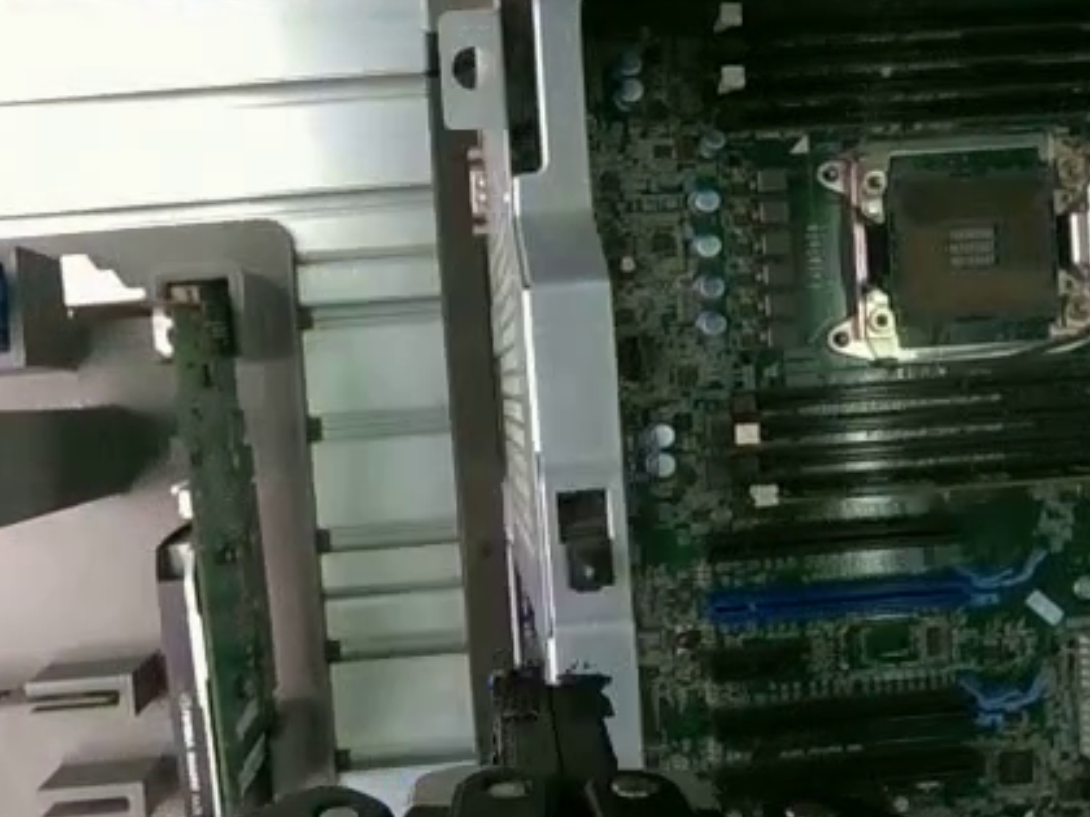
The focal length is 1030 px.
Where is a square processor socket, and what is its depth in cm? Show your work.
Pixel: (974, 237)
Edges: (890, 252), (1056, 249)
Size in the image = sqrt((1056 - 890)**2 + (252 - 249)**2) = 166 px
Actual size ~ 5.8 cm
Depth = focal length * actual size / size in the image = 1030 * 5.8 / 166 = 36.0 cm
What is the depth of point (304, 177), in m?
0.361
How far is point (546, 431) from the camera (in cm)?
19.8
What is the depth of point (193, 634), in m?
0.284
